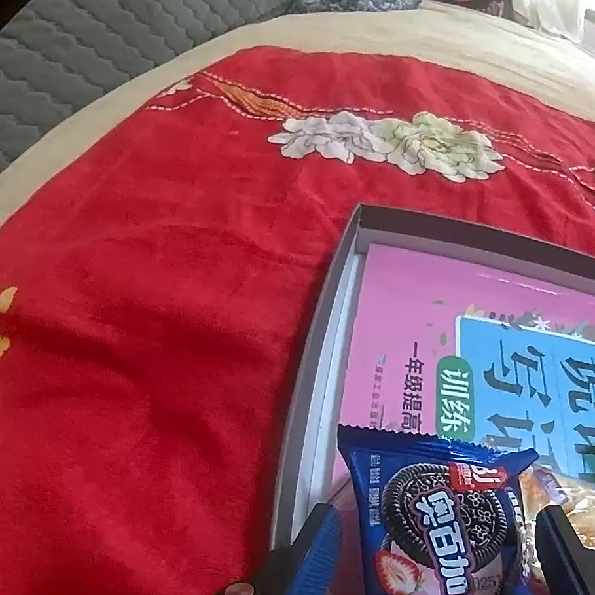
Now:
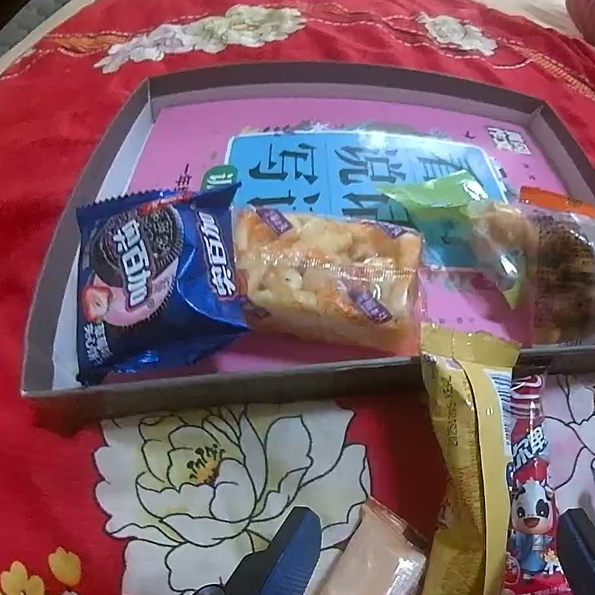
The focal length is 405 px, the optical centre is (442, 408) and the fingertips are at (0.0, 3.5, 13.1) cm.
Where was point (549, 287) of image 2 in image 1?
out of view
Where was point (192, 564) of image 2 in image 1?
out of view
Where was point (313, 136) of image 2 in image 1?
[538, 336]
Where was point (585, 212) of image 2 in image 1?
out of view
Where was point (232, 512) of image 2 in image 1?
out of view
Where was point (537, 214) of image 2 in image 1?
out of view
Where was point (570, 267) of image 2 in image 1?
out of view
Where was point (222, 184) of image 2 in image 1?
[459, 385]
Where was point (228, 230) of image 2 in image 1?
[521, 503]
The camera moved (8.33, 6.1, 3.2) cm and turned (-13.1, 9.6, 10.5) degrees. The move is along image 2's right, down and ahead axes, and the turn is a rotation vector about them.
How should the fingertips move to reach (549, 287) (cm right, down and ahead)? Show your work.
In image 1: out of view, so can't triangulate
Estimated depth ~ 17.0 cm
Right of the camera ~ 4.8 cm
Down from the camera ~ -5.4 cm
Offset = (right, down, depth) - fingertips = (4.8, -5.4, 17.0) - (0.0, 3.5, 13.1) = (4.8, -8.9, 3.9) cm
Between the fingers? no
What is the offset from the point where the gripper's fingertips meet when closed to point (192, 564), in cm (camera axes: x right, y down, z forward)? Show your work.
In image 1: out of view, so can't triangulate
Estimated depth ~ 11.6 cm
Right of the camera ~ -8.9 cm
Down from the camera ~ 5.6 cm
Offset = (right, down, depth) - fingertips = (-8.9, 5.6, 11.6) - (0.0, 3.5, 13.1) = (-8.9, 2.1, -1.5) cm
Between the fingers? no
